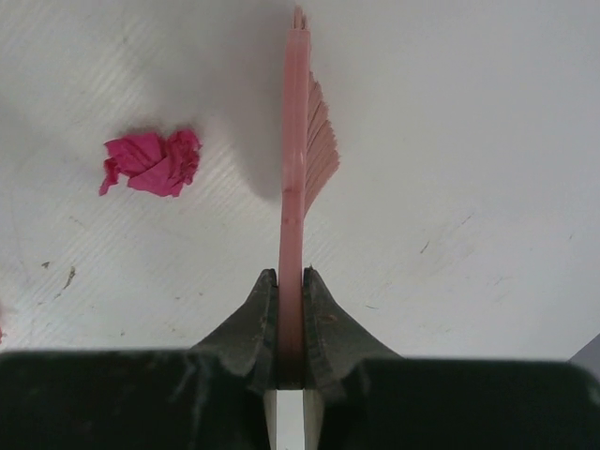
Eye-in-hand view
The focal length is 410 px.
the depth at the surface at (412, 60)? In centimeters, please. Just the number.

26.4

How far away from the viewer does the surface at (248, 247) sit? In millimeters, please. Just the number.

289

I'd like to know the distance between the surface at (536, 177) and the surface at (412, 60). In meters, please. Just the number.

0.160

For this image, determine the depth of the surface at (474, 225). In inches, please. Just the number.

13.4

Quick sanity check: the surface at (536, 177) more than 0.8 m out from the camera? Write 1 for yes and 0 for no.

0

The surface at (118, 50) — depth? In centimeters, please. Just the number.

21.5

